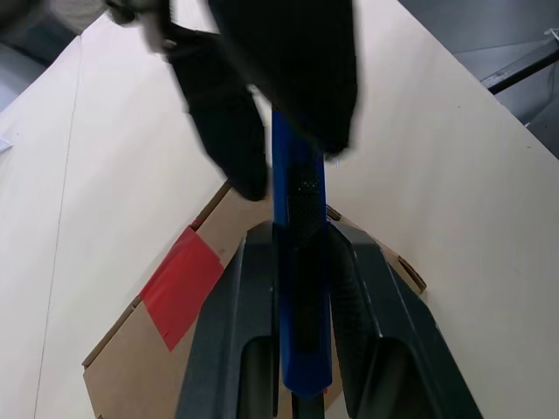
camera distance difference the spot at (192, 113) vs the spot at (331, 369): 4.2 cm
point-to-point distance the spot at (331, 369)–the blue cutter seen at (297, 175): 5.3 cm
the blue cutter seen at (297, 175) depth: 9.5 cm
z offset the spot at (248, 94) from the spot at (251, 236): 5.4 cm
